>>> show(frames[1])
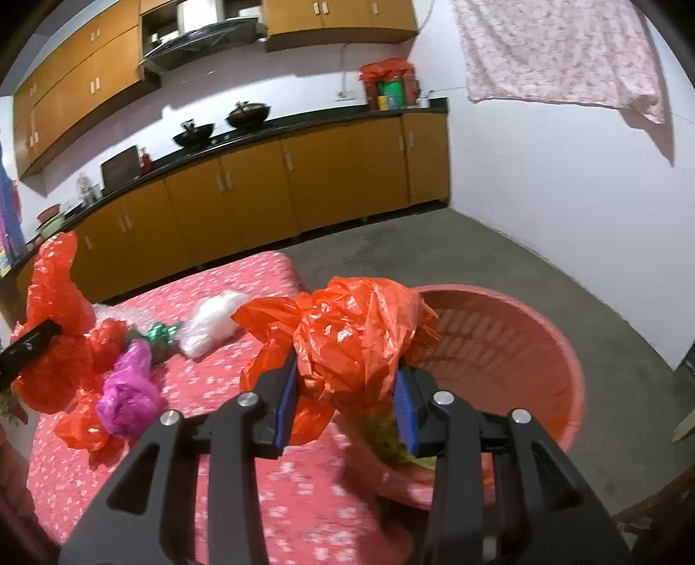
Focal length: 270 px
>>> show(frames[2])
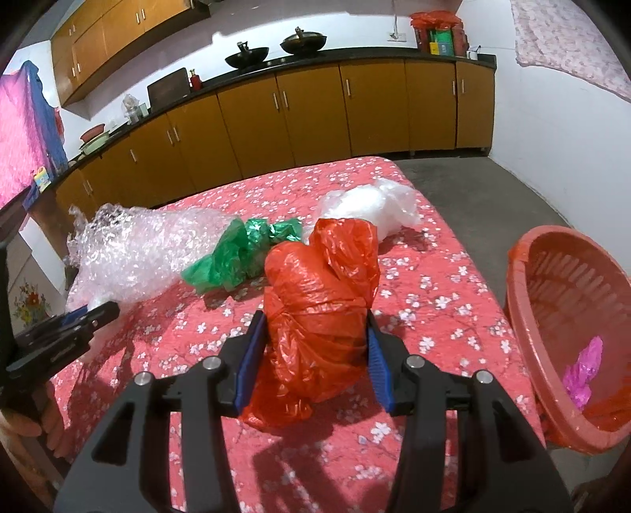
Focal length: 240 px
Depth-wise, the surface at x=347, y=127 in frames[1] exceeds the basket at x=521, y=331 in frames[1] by 112.5 cm.
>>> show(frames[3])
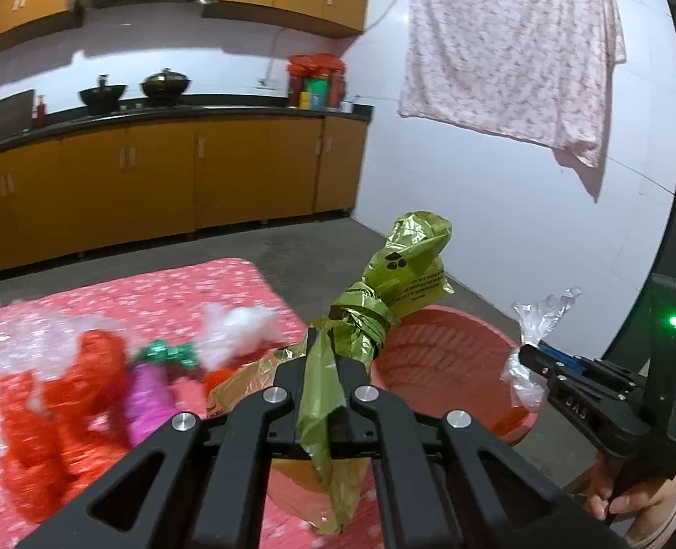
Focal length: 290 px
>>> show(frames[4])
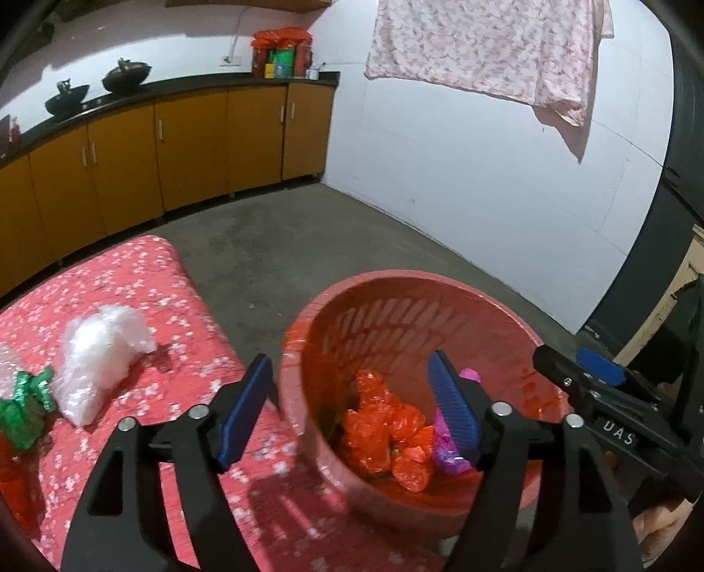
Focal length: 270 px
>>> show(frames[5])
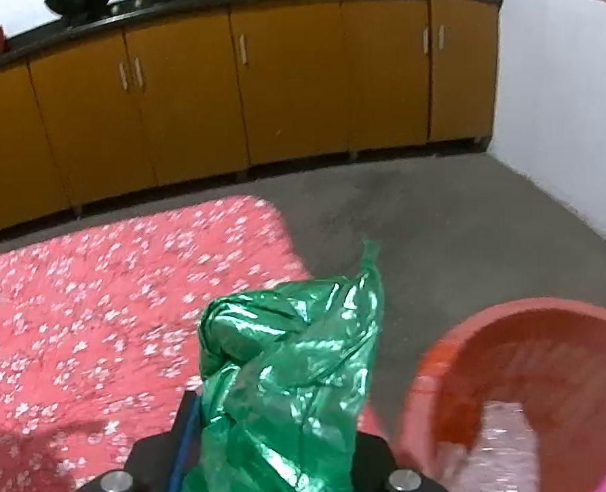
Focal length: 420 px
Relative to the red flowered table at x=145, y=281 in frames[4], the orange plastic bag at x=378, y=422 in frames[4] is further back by 6.6 cm.
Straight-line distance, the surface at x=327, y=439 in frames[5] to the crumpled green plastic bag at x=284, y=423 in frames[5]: 1.0 cm.
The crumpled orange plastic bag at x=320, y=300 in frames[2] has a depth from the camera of 9.2 cm.
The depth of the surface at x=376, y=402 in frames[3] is 7.7 cm.
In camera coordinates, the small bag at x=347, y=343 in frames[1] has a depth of 10.0 cm.
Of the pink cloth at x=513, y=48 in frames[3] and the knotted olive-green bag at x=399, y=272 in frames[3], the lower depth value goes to the knotted olive-green bag.
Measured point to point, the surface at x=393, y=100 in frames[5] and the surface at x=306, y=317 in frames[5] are 166.1 cm apart.
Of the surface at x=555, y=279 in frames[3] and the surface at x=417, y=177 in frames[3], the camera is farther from the surface at x=417, y=177 in frames[3].
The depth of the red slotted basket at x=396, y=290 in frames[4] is 31.2 cm.
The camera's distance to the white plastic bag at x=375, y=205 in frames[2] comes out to 19.5 cm.
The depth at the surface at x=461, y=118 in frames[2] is 123.4 cm.
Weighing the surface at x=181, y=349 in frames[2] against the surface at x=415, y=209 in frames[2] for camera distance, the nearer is the surface at x=181, y=349 in frames[2].
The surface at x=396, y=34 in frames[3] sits 140.2 cm from the camera.
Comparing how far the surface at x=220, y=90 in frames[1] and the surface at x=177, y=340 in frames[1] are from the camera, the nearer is the surface at x=177, y=340 in frames[1].
